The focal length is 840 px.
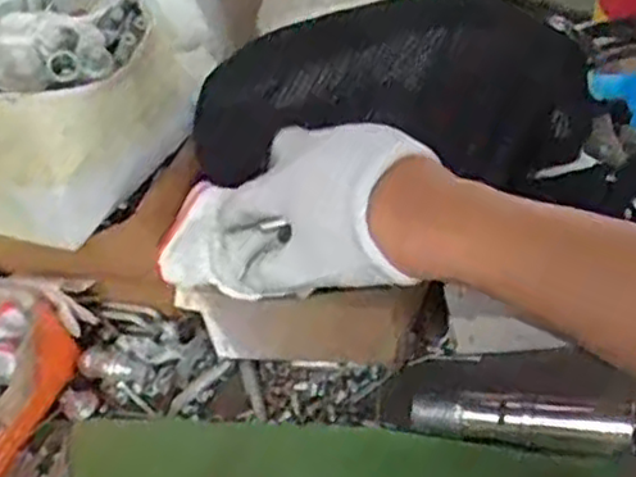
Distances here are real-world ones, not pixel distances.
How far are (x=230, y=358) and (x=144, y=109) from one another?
0.538 feet

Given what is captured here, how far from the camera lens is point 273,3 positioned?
64.78 inches

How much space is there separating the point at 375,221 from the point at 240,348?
182 mm

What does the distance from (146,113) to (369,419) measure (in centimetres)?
22.5

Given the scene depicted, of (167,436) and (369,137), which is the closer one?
(369,137)

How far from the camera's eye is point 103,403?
548 millimetres

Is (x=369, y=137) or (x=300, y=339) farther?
(x=300, y=339)

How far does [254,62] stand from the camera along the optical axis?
529mm

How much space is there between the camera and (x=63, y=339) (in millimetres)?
563

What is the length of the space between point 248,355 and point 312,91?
0.565ft

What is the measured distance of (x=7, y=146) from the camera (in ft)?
1.58

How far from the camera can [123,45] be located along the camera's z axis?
45.0 cm

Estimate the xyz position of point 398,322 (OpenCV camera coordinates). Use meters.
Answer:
(0.048, 0.050, 0.501)

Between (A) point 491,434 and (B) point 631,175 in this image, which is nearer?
(A) point 491,434

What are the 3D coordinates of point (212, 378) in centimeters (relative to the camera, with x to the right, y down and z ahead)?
(-6.7, 9.0, 54.5)

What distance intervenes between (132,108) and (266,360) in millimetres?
175

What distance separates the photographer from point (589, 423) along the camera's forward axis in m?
0.43

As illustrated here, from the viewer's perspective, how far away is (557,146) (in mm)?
501

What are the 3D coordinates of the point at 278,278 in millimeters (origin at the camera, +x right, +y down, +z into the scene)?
(-20, 21, 445)

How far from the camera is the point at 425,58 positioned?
50.4 cm

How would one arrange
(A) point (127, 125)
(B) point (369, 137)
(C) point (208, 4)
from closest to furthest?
(B) point (369, 137) → (A) point (127, 125) → (C) point (208, 4)

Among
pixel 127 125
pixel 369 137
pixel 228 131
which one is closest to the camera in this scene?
pixel 369 137

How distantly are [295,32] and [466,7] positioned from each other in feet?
0.35
